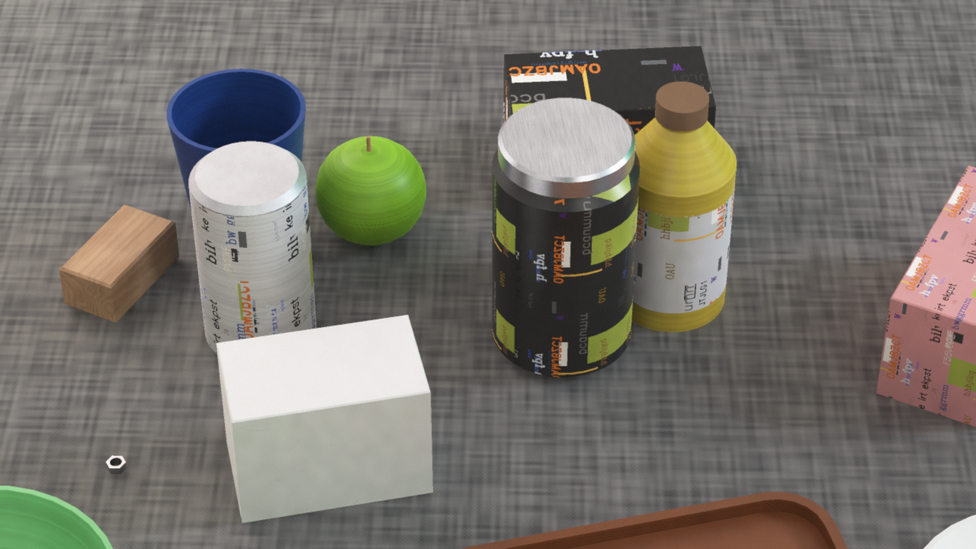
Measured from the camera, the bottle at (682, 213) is 1.32 metres away.
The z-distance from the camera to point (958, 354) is 1.29 metres.
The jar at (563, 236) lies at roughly 1.27 metres from the camera.
